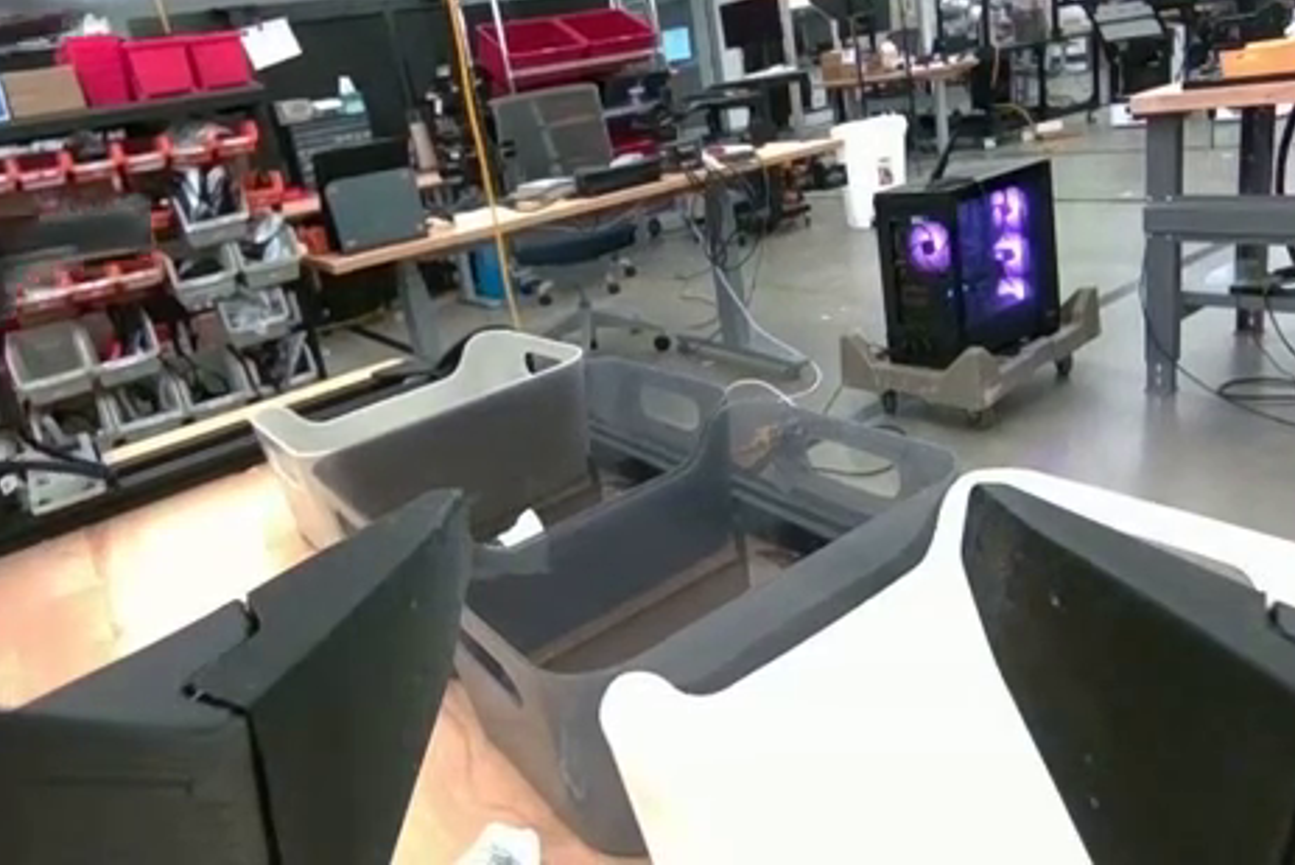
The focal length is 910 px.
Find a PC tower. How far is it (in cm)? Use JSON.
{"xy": [966, 230], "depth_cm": 223.8}
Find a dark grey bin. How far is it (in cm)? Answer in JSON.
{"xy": [681, 583], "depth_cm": 47.2}
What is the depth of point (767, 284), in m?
3.674
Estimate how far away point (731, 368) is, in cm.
285.1
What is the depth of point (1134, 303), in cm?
298.9
